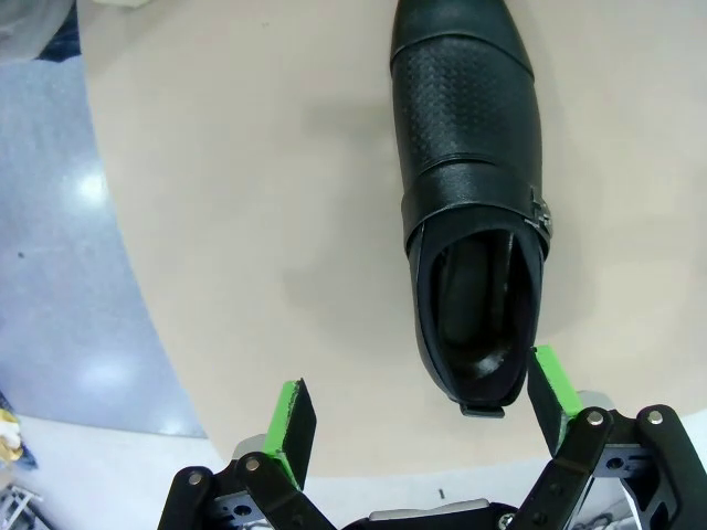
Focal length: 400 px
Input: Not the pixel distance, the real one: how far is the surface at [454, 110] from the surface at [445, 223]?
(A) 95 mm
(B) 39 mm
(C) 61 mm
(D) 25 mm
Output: C
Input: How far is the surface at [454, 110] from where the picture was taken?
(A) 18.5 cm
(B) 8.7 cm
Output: A
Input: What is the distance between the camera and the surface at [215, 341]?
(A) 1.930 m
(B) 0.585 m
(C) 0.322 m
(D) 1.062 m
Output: C
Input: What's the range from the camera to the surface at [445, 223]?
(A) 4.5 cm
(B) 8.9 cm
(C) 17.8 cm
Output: C
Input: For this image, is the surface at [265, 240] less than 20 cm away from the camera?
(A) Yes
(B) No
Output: B
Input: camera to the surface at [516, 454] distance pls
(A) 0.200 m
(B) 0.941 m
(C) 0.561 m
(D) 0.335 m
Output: D
